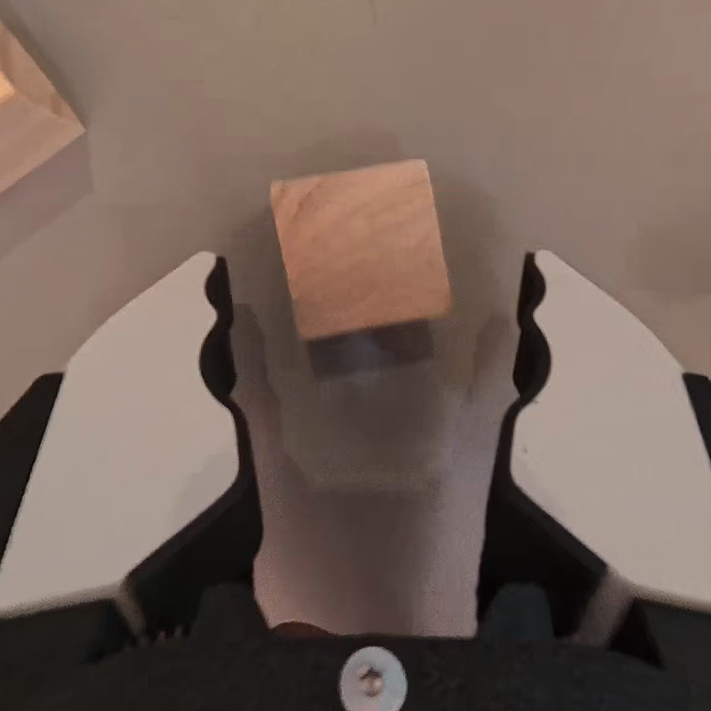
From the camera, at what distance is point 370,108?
0.540 ft

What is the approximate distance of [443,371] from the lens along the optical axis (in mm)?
180

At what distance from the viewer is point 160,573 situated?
6.6 centimetres

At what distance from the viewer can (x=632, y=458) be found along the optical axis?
0.07 metres

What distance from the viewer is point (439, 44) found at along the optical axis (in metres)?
0.16

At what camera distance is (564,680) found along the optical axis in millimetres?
52

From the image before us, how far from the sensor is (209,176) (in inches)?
6.54

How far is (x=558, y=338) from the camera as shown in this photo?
0.10 meters

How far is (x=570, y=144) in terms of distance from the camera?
0.556ft
